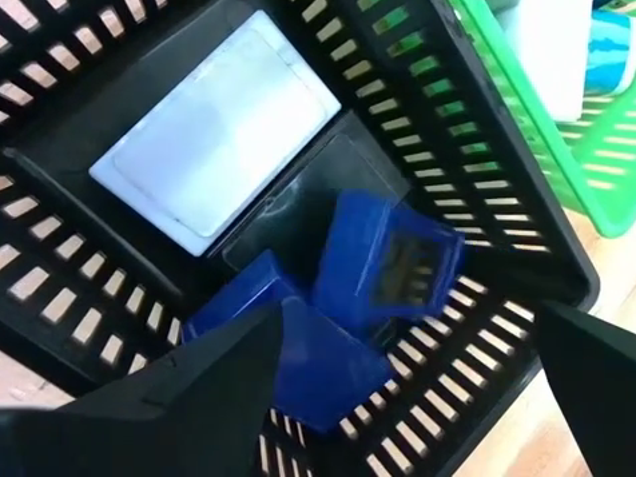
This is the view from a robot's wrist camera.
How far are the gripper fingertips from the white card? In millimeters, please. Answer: 72
